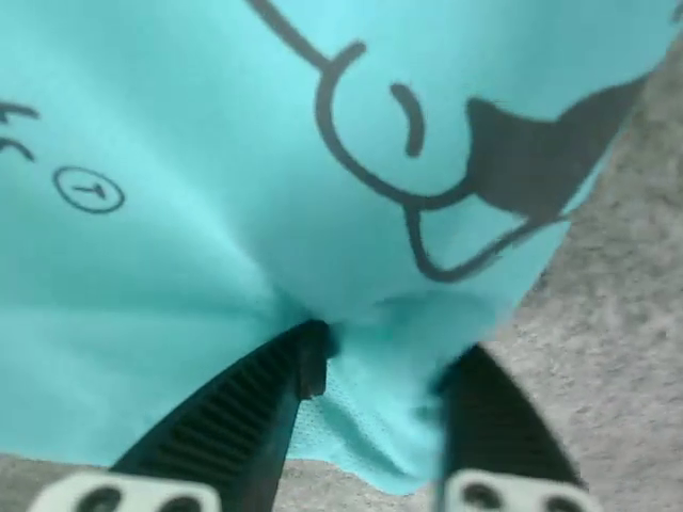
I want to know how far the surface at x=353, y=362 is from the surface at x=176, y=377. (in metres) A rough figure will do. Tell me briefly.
0.05 metres

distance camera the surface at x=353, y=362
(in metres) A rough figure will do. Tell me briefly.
0.13 metres from the camera.

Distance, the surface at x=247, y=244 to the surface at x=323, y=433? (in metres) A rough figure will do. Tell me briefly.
It's about 0.06 metres.

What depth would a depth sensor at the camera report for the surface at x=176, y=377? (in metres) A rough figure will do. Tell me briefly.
Close to 0.13 metres.

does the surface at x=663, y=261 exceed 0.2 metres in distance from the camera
No

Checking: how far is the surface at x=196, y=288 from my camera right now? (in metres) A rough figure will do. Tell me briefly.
About 0.12 metres from the camera.

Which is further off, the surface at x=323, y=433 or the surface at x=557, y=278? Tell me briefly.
Probably the surface at x=323, y=433.

